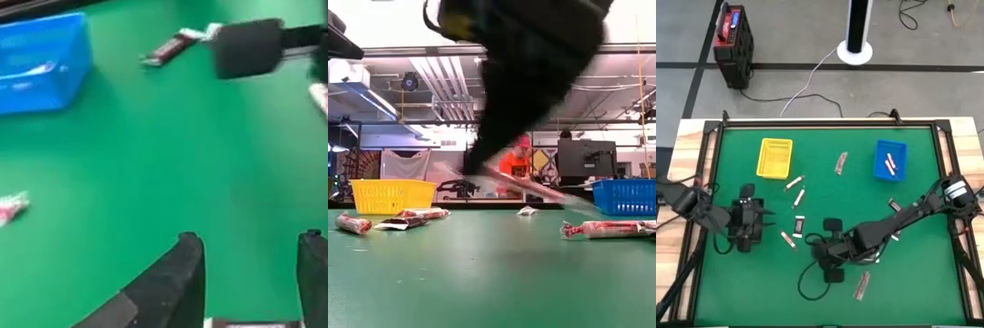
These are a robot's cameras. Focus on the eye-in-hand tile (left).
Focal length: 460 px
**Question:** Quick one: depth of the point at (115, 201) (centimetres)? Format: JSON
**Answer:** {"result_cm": 38.1}

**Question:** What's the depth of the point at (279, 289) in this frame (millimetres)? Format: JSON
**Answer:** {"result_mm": 282}

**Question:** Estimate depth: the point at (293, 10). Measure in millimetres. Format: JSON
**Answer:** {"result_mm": 503}

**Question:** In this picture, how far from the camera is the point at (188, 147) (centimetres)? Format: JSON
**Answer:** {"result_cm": 39.9}

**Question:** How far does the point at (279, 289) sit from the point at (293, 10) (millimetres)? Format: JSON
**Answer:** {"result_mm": 342}

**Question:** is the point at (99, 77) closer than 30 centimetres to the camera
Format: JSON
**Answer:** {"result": false}

